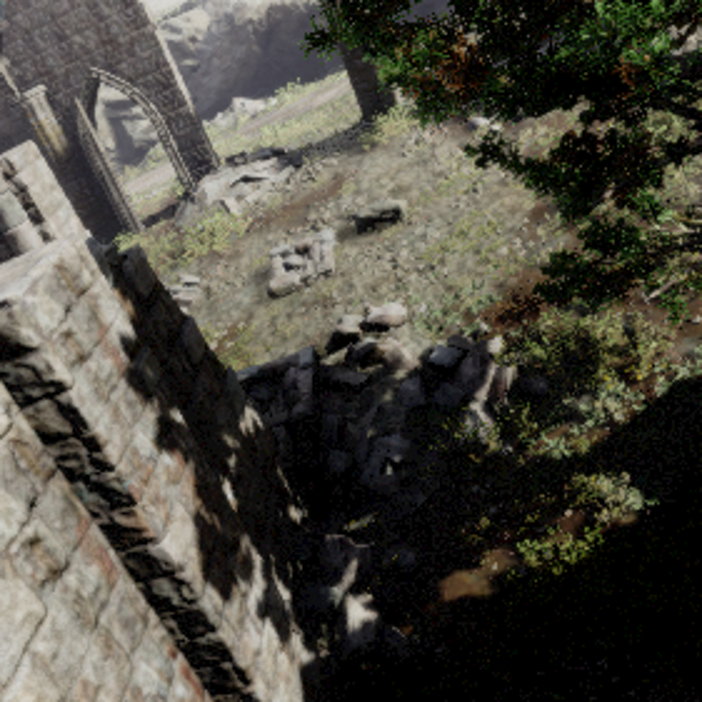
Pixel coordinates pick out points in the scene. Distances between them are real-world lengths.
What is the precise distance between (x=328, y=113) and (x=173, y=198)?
5216mm

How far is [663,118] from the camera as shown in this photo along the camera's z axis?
48.3 feet

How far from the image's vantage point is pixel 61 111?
20.6 meters

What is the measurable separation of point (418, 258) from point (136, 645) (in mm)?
10142

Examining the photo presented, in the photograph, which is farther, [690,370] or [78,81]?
[78,81]

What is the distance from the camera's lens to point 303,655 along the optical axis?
7.61m

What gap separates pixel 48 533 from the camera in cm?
493

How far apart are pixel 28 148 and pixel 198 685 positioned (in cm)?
1232

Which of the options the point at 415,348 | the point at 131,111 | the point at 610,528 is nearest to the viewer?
the point at 610,528

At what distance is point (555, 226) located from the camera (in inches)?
532

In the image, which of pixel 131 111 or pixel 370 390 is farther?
pixel 131 111

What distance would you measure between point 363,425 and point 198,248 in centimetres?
891

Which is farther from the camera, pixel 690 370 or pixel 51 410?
pixel 690 370

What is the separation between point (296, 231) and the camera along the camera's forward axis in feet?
57.4

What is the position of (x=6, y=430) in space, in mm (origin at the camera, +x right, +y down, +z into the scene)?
(-2203, 513, 4835)

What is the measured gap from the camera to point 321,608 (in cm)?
903

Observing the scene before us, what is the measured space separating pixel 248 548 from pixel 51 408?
2.71 meters

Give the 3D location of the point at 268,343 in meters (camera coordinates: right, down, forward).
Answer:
(-1.57, -0.11, 14.59)

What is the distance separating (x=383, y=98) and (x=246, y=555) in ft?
49.0

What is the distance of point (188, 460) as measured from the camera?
643cm

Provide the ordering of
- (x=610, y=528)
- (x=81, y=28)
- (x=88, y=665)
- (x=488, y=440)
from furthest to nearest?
(x=81, y=28) → (x=488, y=440) → (x=610, y=528) → (x=88, y=665)

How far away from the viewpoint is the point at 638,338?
430 inches

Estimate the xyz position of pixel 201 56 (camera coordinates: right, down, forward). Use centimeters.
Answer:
(-648, -1239, 3377)
